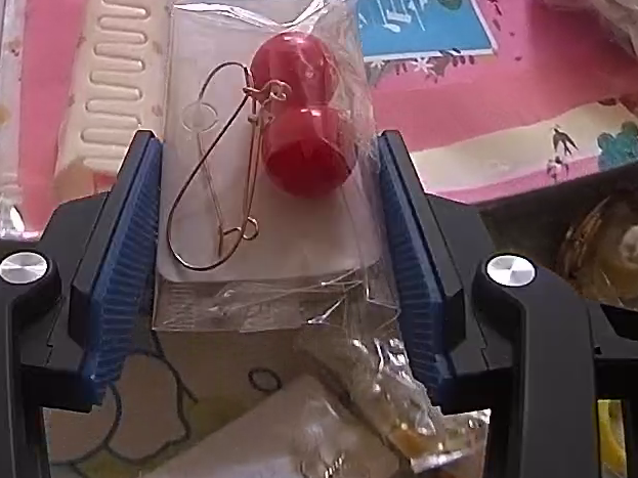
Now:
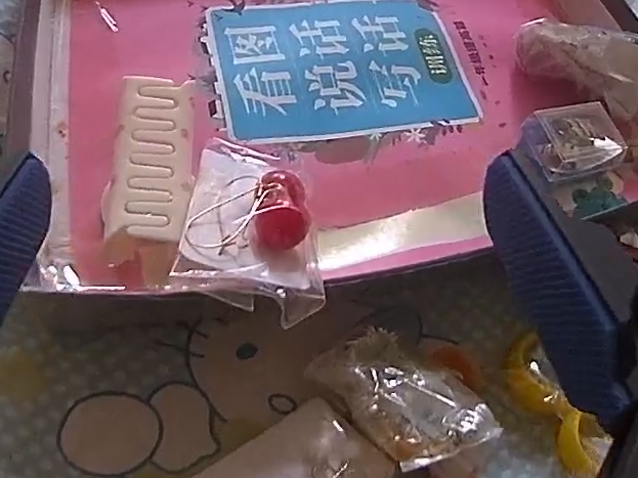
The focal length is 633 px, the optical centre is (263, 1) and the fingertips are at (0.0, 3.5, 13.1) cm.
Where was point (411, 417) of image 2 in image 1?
[421, 402]
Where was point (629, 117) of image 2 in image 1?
out of view
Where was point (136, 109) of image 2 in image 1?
[101, 18]
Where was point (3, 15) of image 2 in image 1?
out of view
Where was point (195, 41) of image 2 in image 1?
out of view
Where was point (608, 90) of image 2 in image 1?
[633, 26]
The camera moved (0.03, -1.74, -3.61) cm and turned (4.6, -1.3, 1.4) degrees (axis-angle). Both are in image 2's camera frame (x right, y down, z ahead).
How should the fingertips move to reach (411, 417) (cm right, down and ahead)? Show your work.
Same point in image 1: (421, 402)
Lens distortion: too large to triangulate
Depth by eye ≈ 15.5 cm
Right of the camera ≈ 4.4 cm
Down from the camera ≈ 12.4 cm
From the fingertips = (right, down, depth) - fingertips = (4.4, 12.4, 15.5) - (0.0, 3.5, 13.1) = (4.4, 8.9, 2.4) cm
If I closed now, would that point be between the fingertips? no
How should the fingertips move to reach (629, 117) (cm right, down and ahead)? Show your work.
Same point in image 1: out of view, so can't triangulate
Depth by eye ≈ 28.0 cm
Right of the camera ≈ 18.7 cm
Down from the camera ≈ 5.9 cm
From the fingertips = (right, down, depth) - fingertips = (18.7, 5.9, 28.0) - (0.0, 3.5, 13.1) = (18.7, 2.4, 14.9) cm
If I closed now, would that point be between the fingertips? no
